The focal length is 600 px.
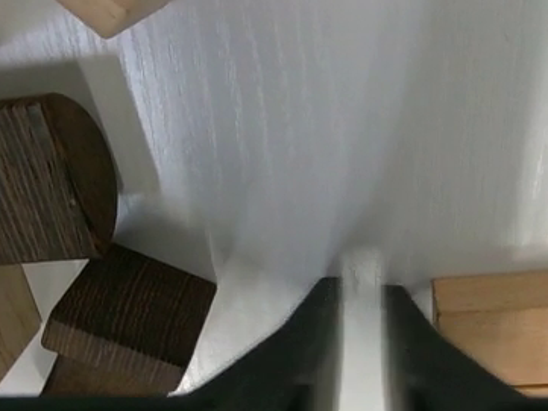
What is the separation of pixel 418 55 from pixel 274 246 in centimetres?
5.6

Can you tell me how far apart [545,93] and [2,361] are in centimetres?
13.7

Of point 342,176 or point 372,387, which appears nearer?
point 342,176

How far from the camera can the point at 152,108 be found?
5.23 inches

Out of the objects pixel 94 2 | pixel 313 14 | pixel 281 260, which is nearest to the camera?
pixel 94 2

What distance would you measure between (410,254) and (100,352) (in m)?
0.072

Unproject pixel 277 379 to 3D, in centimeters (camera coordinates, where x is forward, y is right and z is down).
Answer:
(8.6, 0.1, 2.5)

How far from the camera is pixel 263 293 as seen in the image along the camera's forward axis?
153 millimetres

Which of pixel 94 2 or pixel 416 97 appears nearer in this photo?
pixel 94 2

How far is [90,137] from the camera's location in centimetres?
13.2

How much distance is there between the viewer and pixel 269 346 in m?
0.101

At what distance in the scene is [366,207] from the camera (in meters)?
0.137

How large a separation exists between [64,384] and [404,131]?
0.102 meters

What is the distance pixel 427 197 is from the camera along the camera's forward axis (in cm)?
13.4

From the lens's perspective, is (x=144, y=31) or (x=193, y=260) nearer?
(x=144, y=31)

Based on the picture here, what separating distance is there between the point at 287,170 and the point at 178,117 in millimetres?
26

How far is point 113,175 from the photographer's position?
0.458 feet

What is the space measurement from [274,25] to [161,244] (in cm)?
6.0

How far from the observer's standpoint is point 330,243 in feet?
0.470

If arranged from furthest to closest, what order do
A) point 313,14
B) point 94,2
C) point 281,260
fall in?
1. point 281,260
2. point 313,14
3. point 94,2

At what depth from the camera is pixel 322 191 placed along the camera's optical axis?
0.449ft

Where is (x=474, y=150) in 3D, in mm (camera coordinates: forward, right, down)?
(127, 44, -12)

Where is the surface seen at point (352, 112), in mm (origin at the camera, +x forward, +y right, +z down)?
(127, 17, -20)
